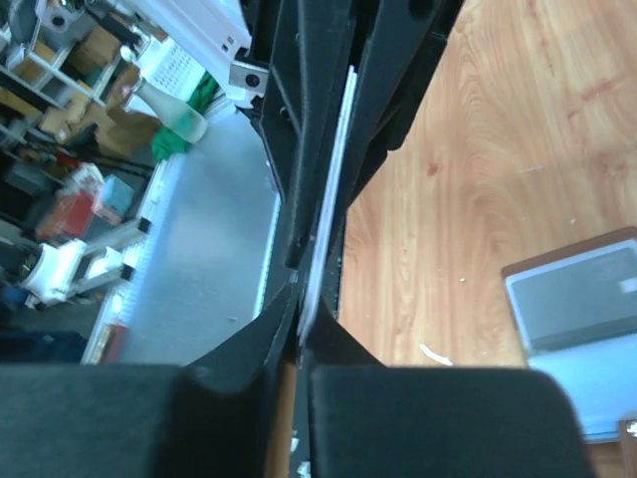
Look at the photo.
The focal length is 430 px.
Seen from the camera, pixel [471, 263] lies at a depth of 39.5 cm.
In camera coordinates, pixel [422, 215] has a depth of 45.8 cm.
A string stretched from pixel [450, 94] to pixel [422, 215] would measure 17.1 cm.
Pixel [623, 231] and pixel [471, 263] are 12.0 cm apart.
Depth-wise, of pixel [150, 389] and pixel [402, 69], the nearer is pixel [150, 389].
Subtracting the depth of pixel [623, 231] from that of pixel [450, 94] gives 19.8 cm.
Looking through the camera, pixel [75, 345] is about 109.5 cm away.
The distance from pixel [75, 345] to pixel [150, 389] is 125.4 cm.
